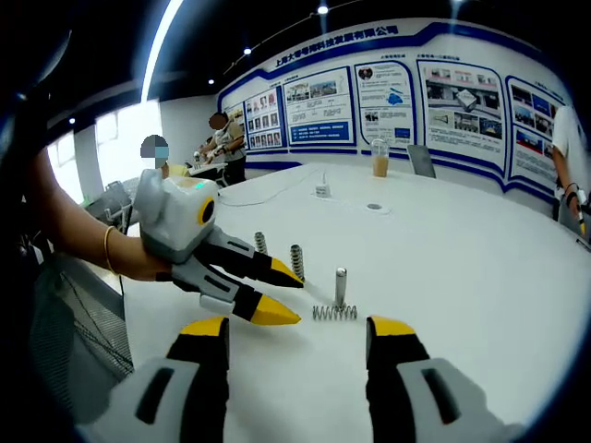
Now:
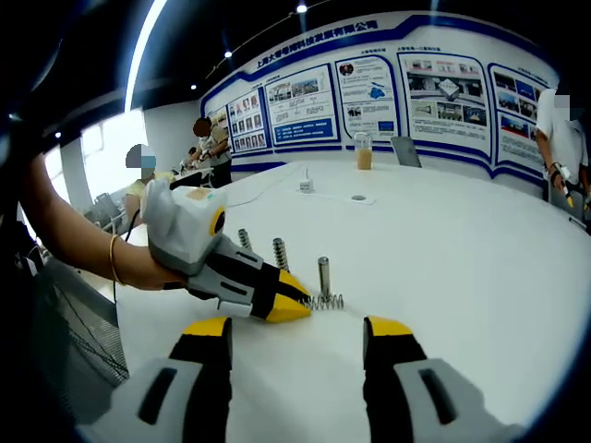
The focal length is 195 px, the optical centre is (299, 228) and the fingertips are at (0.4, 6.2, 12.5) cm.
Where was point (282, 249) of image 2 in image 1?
[299, 256]
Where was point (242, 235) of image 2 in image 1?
[258, 239]
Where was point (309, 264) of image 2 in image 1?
[327, 274]
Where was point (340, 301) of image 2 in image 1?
[353, 312]
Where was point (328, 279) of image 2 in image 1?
[344, 290]
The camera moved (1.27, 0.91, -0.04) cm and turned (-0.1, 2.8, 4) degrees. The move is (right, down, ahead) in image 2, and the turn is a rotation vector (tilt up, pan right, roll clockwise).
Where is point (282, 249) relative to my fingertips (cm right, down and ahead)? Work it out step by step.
Same point in image 1: (299, 256)
Lens distortion: small
With the camera's turn undone = (299, 256) rotated by (0.1, -2.8, -4) degrees = (291, 256)
Shift in x = 291 − 282 = 9 px, too small to triangulate
Depth by eye ≈ 24.9 cm
Right of the camera = (x − centre x) × depth / focal length = (282 − 299) × 24.9 / 195 = -2.2 cm
Down from the camera = (y − centre y) × depth / focal length = (249 − 228) × 24.9 / 195 = 2.7 cm
From the fingertips = (right, down, depth) − fingertips = (-2.2, 2.7, 24.9) − (0.4, 6.2, 12.5) = (-2.6, -3.5, 12.4) cm
Between the fingers? no
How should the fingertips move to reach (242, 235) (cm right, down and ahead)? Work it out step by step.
Same point in image 1: (258, 239)
Lens distortion: small
With the camera's turn undone = (258, 239) rotated by (0.1, -2.8, -4) degrees = (249, 242)
Shift in x = 249 − 242 = 7 px, too small to triangulate
Depth by eye ≈ 28.6 cm
Right of the camera ≈ -8.6 cm
Down from the camera ≈ 1.2 cm
From the fingertips = (right, down, depth) − fingertips = (-8.6, 1.2, 28.6) − (0.4, 6.2, 12.5) = (-9.0, -5.0, 16.1) cm
Between the fingers? no
